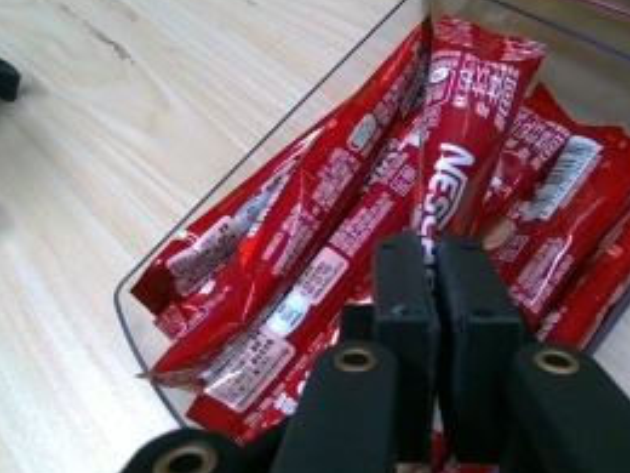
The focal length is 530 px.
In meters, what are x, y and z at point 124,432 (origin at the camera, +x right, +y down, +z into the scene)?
(-0.073, 0.076, 0.212)

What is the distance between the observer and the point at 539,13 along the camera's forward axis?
162 mm

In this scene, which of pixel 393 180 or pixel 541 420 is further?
pixel 393 180

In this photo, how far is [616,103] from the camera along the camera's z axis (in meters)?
0.166

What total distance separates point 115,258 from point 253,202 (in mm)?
114

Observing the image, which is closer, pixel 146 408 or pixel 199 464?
pixel 199 464

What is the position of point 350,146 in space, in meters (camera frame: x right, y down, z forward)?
(0.012, -0.029, 0.169)

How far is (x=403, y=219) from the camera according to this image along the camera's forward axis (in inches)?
6.49

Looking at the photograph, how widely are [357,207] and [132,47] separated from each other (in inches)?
9.50

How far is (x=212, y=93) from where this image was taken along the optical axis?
0.304 meters

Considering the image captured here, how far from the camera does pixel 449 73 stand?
113mm

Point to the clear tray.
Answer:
(127, 301)

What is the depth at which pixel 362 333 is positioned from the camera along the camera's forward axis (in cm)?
8.3

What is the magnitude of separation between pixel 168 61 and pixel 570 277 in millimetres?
273

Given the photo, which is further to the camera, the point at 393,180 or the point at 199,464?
the point at 393,180

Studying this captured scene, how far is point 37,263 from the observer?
0.878ft

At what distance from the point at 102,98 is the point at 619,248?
29.1cm

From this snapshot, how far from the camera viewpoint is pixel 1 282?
266 millimetres
